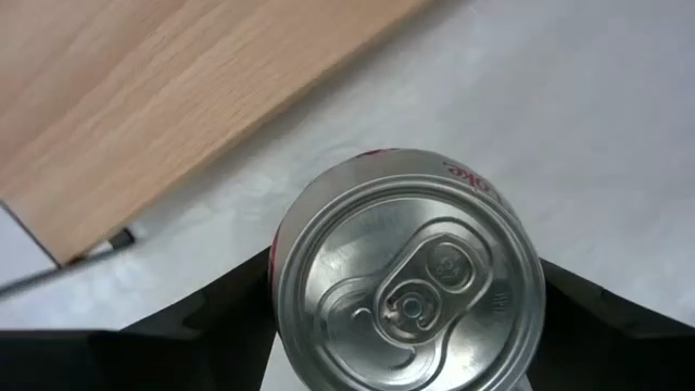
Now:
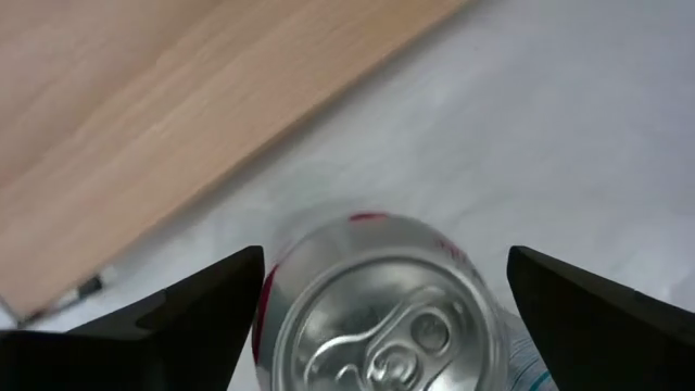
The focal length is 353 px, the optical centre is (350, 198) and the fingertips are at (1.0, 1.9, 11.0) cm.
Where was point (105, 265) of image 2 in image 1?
[132, 222]
